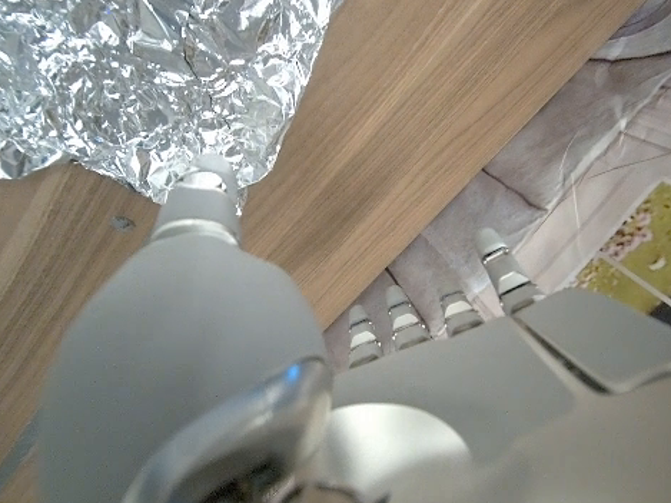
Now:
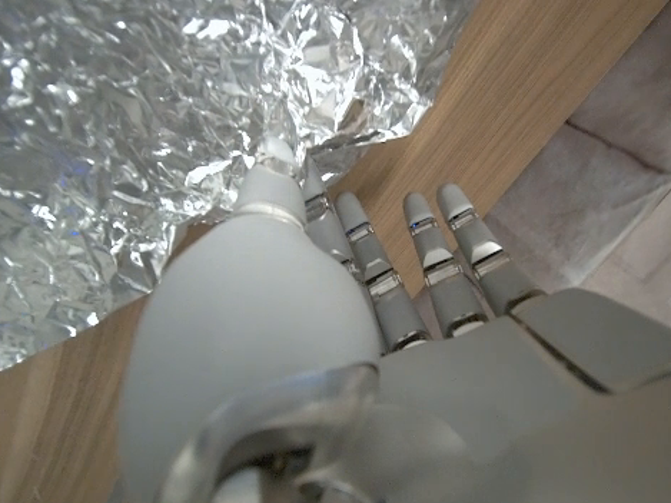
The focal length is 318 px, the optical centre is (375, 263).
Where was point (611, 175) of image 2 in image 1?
[507, 210]
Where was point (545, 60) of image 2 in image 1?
[453, 114]
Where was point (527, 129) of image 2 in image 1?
[446, 166]
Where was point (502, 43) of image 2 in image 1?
[413, 91]
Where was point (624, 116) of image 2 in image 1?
[519, 169]
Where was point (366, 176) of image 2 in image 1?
[307, 163]
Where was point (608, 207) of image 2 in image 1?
[504, 233]
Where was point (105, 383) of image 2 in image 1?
[65, 281]
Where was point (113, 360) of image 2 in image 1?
[78, 260]
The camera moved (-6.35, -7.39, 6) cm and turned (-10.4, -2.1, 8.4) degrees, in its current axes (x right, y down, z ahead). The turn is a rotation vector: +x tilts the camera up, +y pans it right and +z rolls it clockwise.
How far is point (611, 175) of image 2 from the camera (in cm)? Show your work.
Same point in image 1: (507, 210)
Lens distortion: small, but non-square pixels can throw off triangulation
Depth ≈ 29.9 cm
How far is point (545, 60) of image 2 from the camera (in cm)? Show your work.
Same point in image 1: (453, 114)
Lens distortion: small, but non-square pixels can throw off triangulation
Depth ≈ 24.9 cm
